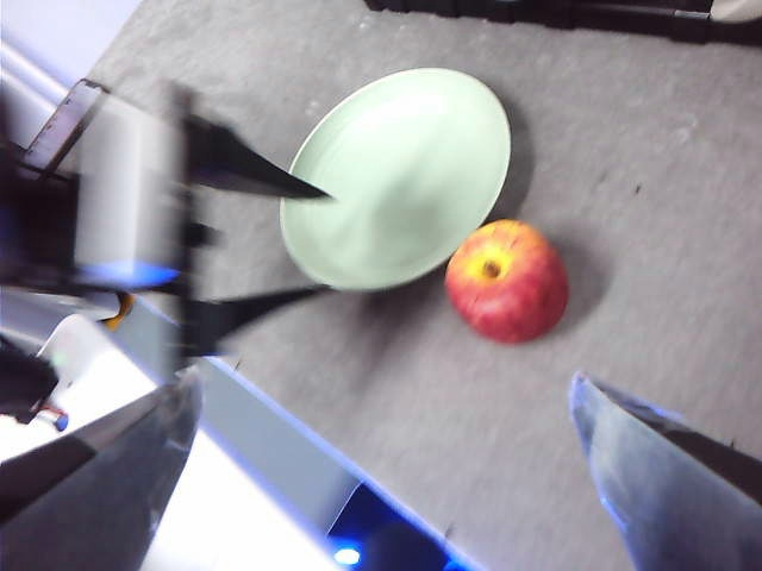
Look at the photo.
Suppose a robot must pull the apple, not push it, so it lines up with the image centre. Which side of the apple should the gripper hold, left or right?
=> left
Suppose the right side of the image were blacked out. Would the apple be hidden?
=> yes
